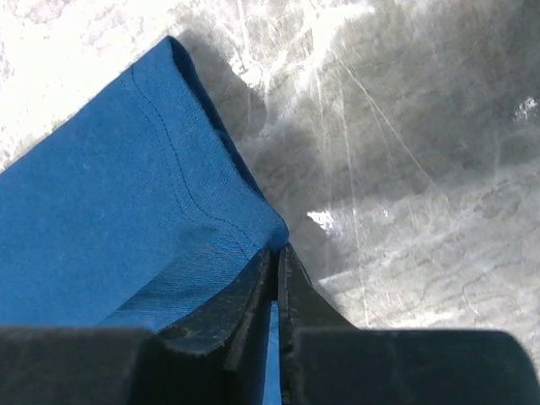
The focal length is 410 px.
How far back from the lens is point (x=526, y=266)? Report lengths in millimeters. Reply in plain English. Depth: 161 millimetres.
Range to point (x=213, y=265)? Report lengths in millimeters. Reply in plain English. It's 184 millimetres away.
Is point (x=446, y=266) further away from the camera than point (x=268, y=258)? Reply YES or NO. YES.
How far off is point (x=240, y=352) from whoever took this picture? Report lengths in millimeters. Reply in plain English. Maybe 58 millimetres.
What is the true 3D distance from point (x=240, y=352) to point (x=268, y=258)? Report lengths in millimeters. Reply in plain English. Roughly 79 millimetres.
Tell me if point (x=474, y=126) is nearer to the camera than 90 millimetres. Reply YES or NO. NO.
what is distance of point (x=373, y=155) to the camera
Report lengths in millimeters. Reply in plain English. About 155 millimetres from the camera.
